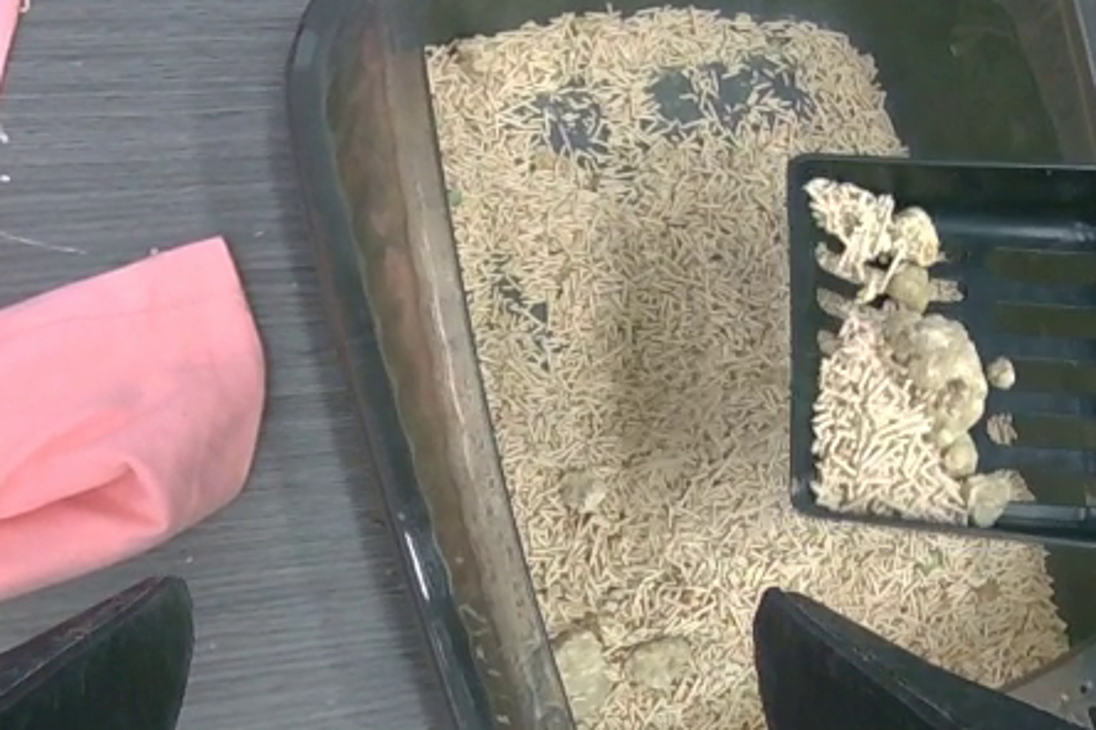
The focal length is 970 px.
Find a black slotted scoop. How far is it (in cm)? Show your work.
Location: (1084, 267)
Edge pixels: (1021, 537), (1035, 167)
Span in the image = √((1035 - 1021)² + (537 - 167)²) = 370 px
Actual span ≈ 9.5 cm
Depth = focal length · actual span / span in the image = 970 · 9.5 / 370 = 24.9 cm
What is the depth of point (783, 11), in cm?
37.7
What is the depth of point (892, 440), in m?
0.232
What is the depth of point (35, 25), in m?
0.334
